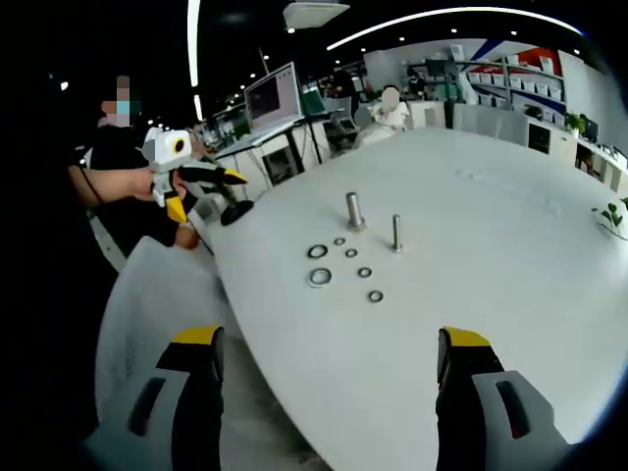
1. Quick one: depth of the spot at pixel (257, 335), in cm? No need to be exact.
24 centimetres
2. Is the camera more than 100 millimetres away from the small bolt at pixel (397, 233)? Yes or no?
yes
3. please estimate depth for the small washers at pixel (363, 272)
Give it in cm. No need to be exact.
28 centimetres
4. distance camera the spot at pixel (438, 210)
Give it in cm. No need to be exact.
35 centimetres
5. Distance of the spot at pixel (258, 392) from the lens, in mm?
183 millimetres
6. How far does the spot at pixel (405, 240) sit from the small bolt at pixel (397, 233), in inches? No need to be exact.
2 inches
